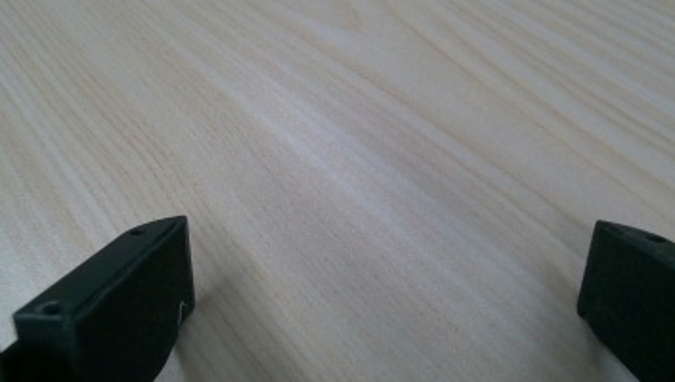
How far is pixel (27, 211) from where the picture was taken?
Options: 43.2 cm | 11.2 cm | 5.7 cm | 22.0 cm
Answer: 11.2 cm
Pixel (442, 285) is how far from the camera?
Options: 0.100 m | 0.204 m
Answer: 0.100 m
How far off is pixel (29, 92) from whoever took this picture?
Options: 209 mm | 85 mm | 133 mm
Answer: 133 mm
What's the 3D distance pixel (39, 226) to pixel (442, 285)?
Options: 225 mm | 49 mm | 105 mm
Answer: 105 mm
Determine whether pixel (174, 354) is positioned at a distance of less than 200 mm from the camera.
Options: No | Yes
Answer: Yes
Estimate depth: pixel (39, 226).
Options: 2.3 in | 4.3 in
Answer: 4.3 in
